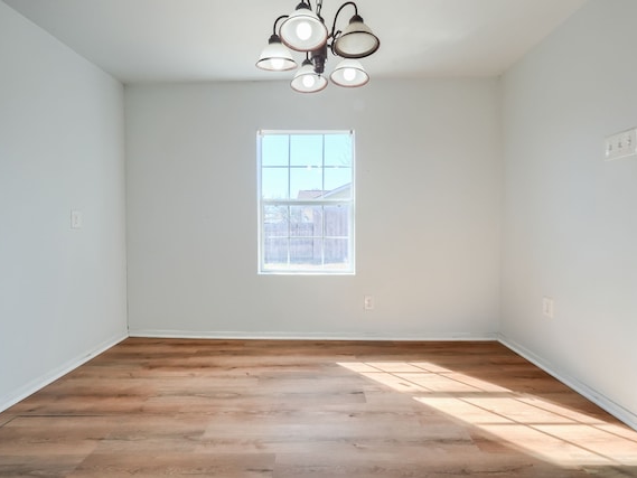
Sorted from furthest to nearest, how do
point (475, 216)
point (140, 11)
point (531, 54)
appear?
point (475, 216), point (531, 54), point (140, 11)

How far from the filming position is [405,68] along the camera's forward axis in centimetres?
290

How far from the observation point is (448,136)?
3.09 meters

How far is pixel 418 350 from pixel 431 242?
3.21 ft

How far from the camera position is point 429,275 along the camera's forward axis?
3136 millimetres

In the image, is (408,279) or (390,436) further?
(408,279)

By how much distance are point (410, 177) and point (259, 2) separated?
1821mm

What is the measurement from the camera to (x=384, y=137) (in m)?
3.11

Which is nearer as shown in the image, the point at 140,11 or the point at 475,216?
the point at 140,11

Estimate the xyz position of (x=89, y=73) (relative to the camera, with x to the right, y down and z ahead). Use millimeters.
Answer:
(-1859, -1344, 2806)

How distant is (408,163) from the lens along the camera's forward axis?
10.2 ft

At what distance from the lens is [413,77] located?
307 cm

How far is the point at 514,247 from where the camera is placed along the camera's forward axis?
289cm

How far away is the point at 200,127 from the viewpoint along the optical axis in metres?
3.20

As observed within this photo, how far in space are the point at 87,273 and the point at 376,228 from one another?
8.07ft

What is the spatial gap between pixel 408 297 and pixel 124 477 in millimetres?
2413

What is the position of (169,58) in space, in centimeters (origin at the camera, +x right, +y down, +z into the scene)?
(-119, -145, 276)

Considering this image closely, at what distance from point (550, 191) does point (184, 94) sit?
3.20 m

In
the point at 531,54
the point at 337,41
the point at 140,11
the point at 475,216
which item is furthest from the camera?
the point at 475,216

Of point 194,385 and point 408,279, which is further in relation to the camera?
point 408,279

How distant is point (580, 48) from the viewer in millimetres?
2108

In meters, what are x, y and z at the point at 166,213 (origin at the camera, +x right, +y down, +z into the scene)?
(-1.44, -0.24, 3.25)

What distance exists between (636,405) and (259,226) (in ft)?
9.40
